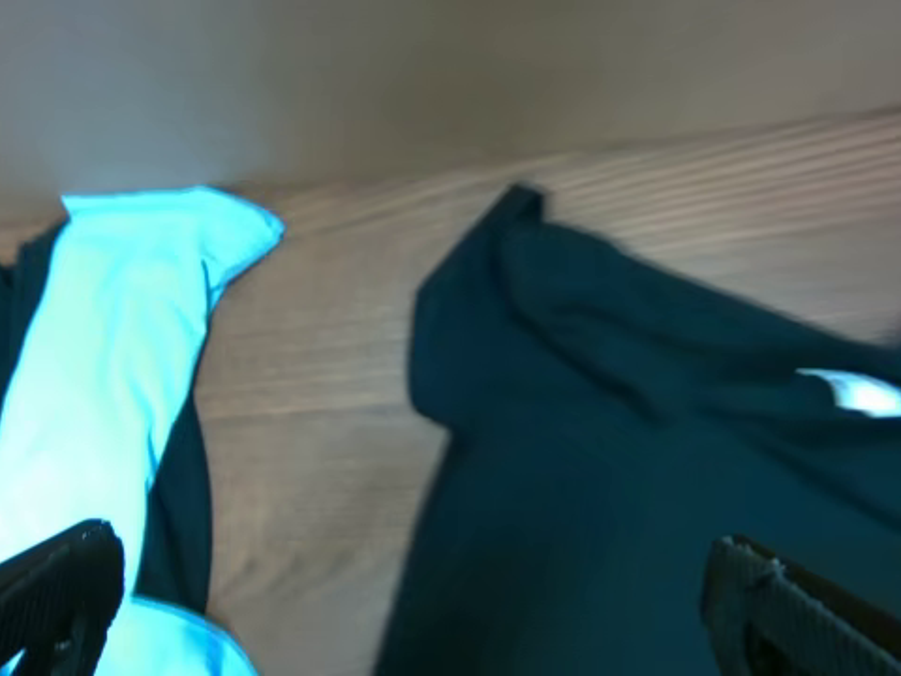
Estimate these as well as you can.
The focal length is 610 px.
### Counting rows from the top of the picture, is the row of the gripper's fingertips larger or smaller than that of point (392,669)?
Smaller

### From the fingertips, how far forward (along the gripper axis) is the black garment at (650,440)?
233 millimetres

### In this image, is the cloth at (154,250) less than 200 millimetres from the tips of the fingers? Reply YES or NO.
NO

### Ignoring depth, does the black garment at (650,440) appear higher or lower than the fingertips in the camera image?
Higher

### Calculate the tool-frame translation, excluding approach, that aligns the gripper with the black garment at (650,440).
Right by 141 millimetres / down by 144 millimetres

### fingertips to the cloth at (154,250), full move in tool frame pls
Left by 179 millimetres / down by 55 millimetres / forward by 328 millimetres

